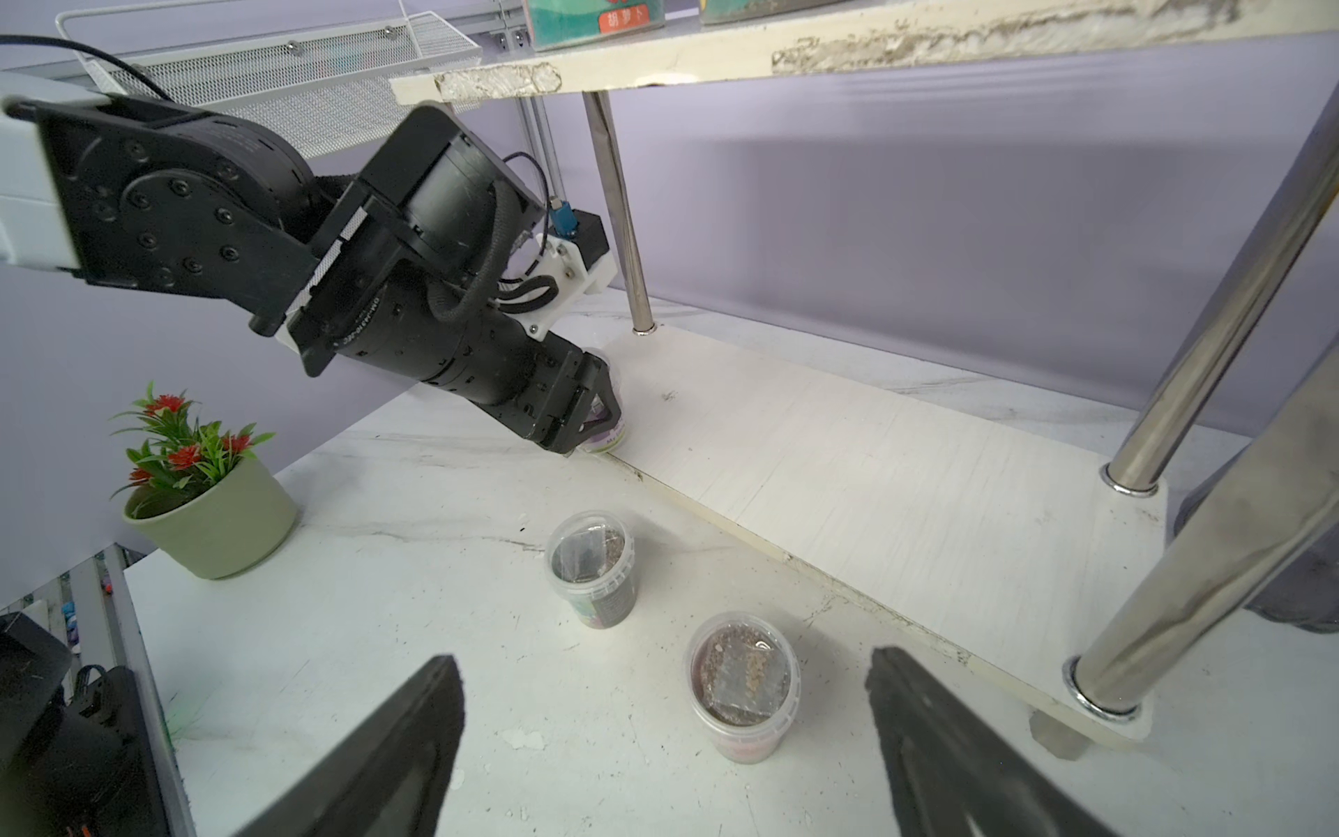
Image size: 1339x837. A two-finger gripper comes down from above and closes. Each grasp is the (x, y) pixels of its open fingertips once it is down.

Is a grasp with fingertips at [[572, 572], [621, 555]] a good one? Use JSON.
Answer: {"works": false, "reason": "too_narrow"}

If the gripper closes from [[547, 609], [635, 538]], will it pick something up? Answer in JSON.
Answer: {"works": true}

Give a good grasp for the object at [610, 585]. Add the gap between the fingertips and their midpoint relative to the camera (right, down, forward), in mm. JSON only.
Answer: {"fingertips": [[543, 601], [647, 549]], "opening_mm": 90, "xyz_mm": [-52, 125, 379]}

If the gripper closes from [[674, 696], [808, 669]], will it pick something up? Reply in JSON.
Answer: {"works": true}

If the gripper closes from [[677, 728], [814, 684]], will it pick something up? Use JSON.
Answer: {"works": true}

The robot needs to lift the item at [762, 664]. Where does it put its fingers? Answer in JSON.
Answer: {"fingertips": [[674, 697], [815, 692]]}

